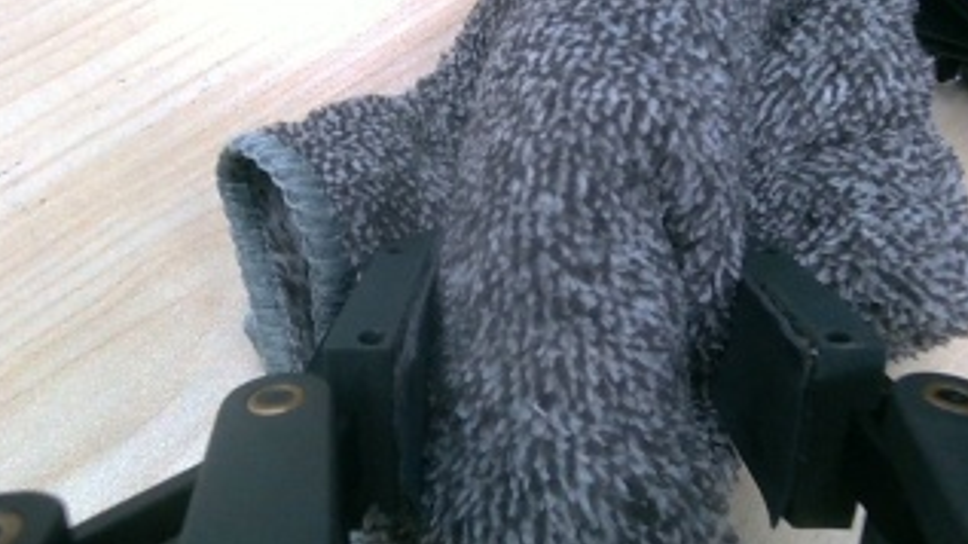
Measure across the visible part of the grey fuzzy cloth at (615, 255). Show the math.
True span ≈ 10.3 cm
Opposite edges: (257, 339), (961, 175)
Span in the image = sqrt((961 - 257)^2 + (339 - 175)^2) = 723 px
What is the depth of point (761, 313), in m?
0.076
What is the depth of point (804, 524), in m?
0.073
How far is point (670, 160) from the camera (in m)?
0.078
